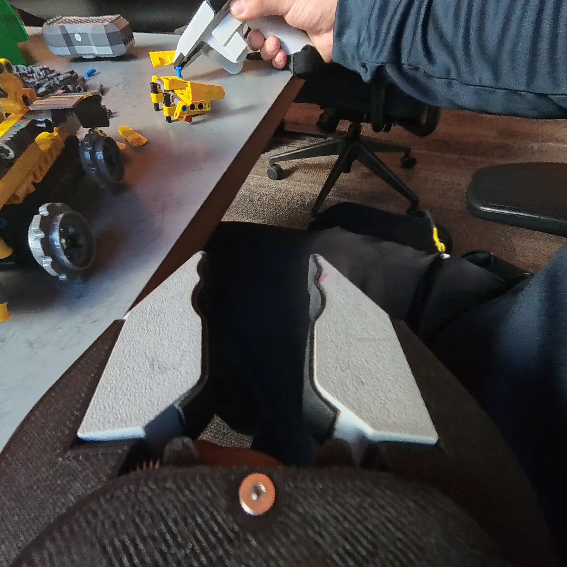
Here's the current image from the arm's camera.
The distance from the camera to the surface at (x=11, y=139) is 14.4 centimetres.
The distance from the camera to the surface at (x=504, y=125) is 176.2 centimetres.
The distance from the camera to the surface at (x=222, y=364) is 22.5 centimetres.
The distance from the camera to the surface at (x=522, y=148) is 161.2 centimetres.
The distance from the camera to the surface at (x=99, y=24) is 35.4 centimetres.
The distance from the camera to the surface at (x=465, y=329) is 21.3 centimetres.
